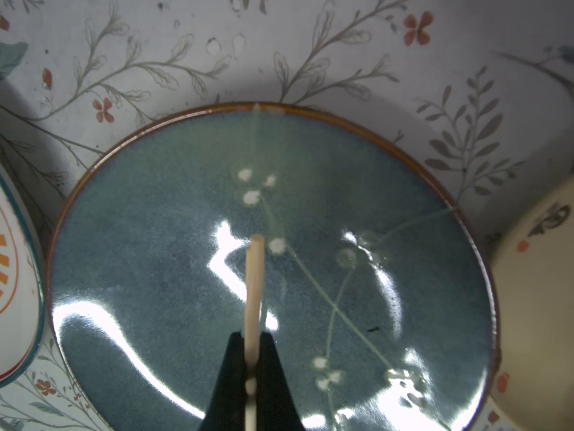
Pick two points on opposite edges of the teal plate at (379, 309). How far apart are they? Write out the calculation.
True size ≈ 19.3 cm
Edges: (48, 267), (485, 266)
Apparent size = √((485 - 48)² + (267 - 266)²) = 437 px
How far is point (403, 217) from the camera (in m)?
0.098
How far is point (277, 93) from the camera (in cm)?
11.1
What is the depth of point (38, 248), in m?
0.128
